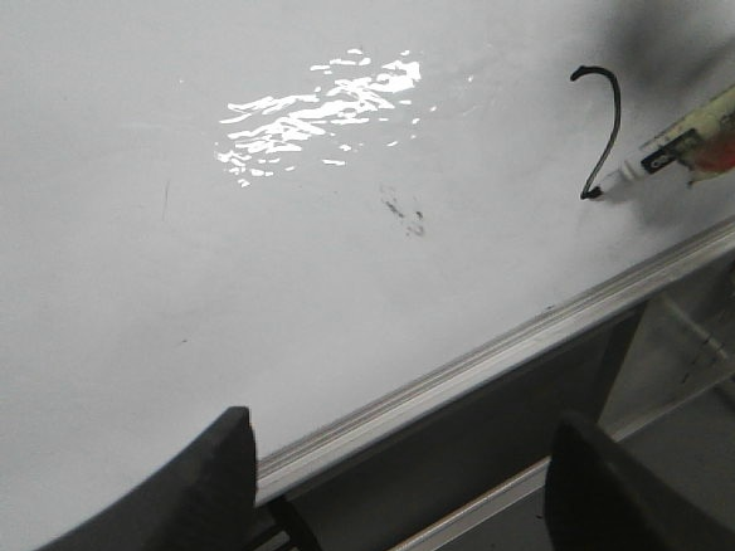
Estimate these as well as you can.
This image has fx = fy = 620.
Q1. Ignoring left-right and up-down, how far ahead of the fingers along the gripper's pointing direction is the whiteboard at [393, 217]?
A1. approx. 7 inches

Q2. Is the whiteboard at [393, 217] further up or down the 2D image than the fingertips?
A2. up

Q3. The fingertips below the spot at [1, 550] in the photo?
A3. no

